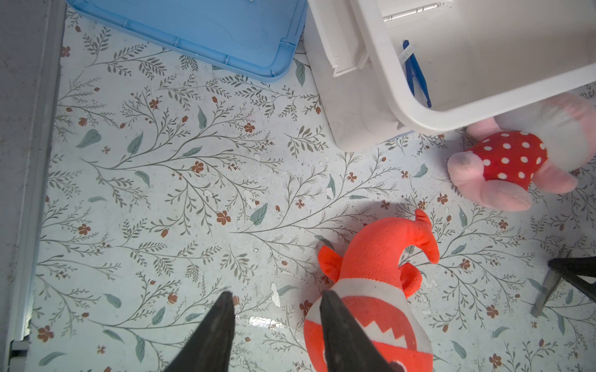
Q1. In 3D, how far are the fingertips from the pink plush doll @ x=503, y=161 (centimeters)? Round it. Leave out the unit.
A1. 35

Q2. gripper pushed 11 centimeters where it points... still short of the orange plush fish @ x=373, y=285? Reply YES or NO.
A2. NO

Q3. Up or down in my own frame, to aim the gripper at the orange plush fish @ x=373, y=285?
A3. down

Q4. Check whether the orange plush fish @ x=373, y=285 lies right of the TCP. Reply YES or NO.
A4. YES

